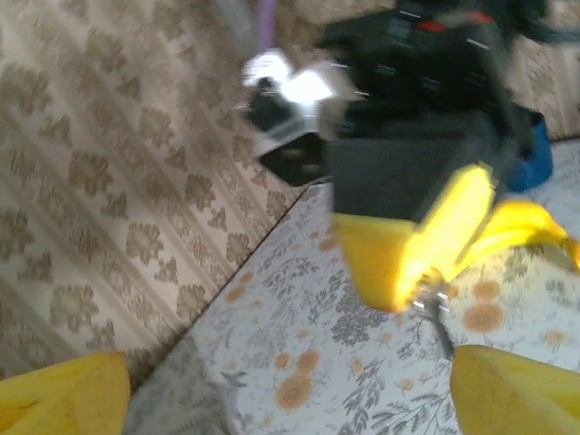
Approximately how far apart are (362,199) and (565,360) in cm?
31.7

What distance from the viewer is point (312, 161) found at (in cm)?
23.0

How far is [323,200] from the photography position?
84.8 centimetres

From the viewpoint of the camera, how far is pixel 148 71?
0.687 meters

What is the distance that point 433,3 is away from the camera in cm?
16.8

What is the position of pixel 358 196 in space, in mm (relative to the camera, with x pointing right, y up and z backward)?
(25, 8, -154)

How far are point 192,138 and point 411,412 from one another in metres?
0.565

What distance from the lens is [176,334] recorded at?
2.237 ft

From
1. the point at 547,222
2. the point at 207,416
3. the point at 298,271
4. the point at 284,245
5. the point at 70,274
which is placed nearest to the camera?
the point at 547,222

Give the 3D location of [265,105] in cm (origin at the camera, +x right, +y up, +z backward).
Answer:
(-1.3, 5.8, -21.3)

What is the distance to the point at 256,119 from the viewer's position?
0.712 ft

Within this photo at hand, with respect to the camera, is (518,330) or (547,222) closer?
(518,330)

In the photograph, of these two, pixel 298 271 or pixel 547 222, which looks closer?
pixel 547 222

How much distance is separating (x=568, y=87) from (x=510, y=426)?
2.301 ft

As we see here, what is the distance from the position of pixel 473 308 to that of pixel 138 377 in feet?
1.600

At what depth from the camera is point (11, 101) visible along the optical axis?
53.4 cm

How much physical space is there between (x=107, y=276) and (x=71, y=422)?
1.929ft

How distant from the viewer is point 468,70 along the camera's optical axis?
0.133m

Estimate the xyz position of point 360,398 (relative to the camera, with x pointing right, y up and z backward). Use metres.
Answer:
(0.072, -0.184, -0.419)

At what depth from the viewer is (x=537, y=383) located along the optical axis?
0.237 feet

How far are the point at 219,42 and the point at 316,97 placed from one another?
26.57 inches

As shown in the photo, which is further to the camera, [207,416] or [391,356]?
[207,416]

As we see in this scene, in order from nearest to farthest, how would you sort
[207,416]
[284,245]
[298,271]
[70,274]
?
[207,416]
[70,274]
[298,271]
[284,245]
